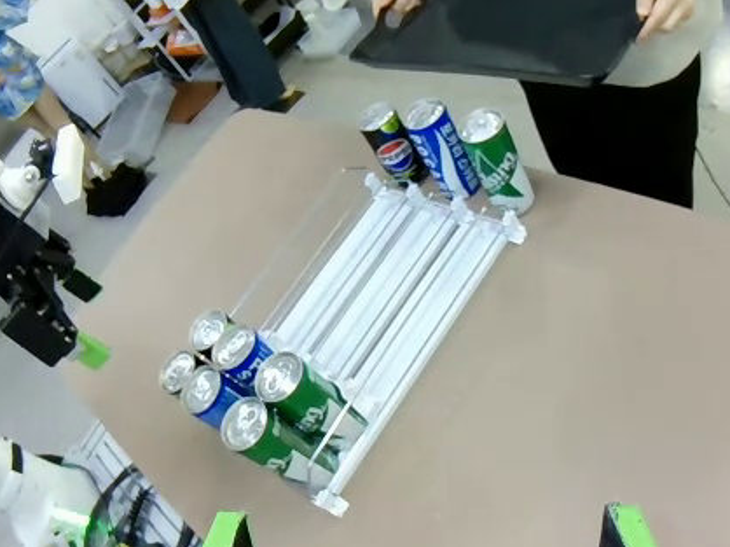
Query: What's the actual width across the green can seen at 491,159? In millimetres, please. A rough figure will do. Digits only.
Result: 51
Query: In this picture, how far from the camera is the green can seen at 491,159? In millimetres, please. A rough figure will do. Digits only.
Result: 669
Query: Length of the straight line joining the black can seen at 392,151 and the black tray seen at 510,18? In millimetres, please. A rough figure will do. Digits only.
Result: 232
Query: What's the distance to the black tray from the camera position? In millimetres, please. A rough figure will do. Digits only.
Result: 749
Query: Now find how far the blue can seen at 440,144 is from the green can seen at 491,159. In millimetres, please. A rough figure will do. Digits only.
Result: 75
